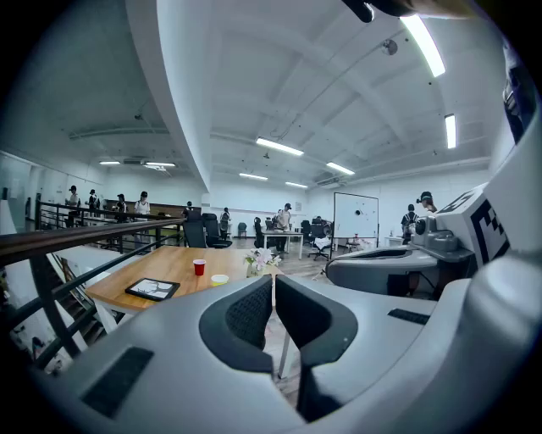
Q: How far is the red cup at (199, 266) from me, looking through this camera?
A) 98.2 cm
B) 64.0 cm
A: B
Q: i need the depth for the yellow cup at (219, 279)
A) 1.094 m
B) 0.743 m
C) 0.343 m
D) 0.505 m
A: D
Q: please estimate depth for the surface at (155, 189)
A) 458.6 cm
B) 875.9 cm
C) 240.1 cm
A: A
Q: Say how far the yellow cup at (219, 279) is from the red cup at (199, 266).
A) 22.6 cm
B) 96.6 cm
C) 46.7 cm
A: A
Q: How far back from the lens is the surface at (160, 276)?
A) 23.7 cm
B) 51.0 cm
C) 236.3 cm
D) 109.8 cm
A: B
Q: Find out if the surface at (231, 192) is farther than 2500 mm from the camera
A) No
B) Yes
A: B
